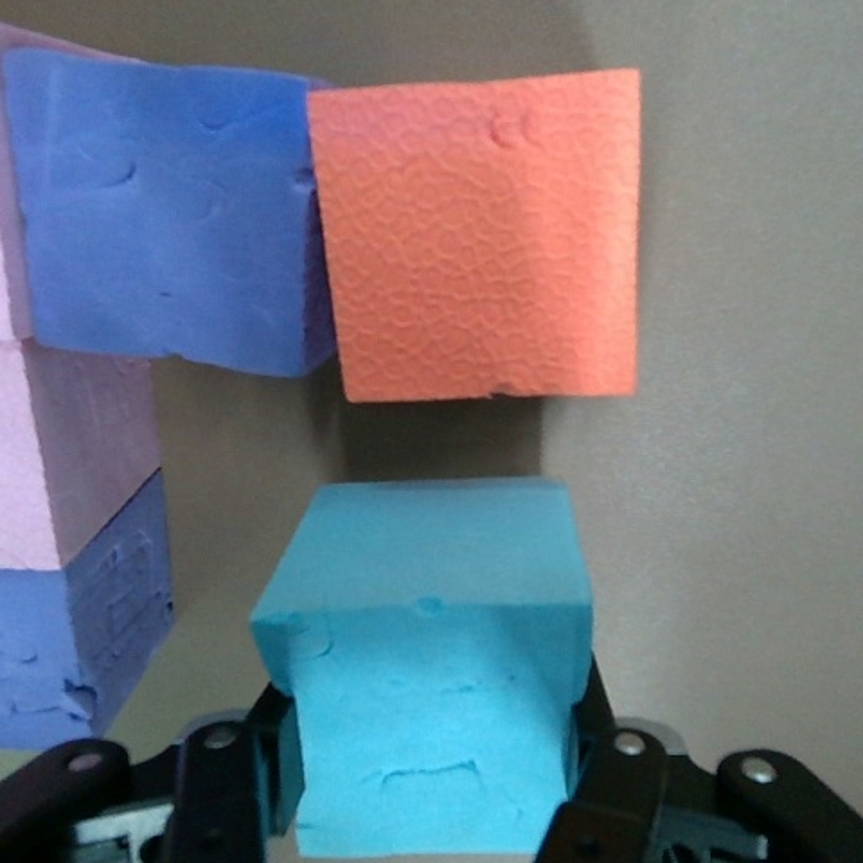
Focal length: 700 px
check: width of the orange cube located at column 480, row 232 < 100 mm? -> Yes.
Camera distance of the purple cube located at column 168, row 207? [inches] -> 5.3 in.
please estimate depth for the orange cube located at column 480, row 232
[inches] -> 5.1 in.
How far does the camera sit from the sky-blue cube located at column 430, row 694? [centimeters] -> 12.7 cm.
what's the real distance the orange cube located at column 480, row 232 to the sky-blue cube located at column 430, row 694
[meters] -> 0.085 m.
